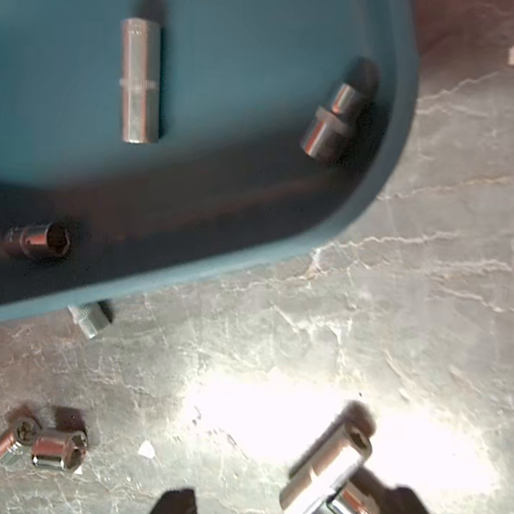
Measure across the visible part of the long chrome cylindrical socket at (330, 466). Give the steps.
Real size ≈ 5.0 cm
Opposite edges: (284, 513), (364, 433)
Size in pixels = √((364 − 284)² + (513 − 433)²) = 113 px
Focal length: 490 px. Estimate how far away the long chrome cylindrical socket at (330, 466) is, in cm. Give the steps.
Depth = focal length × real size ÷ size in pixels = 490 × 5.0 ÷ 113 = 21.7 cm
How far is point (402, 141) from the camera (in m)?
0.13
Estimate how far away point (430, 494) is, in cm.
21.9
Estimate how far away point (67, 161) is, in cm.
23.9
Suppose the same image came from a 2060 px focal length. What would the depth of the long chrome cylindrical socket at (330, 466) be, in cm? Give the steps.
Depth = focal length × real size ÷ size in pixels = 2060 × 5.0 ÷ 113 = 91.2 cm
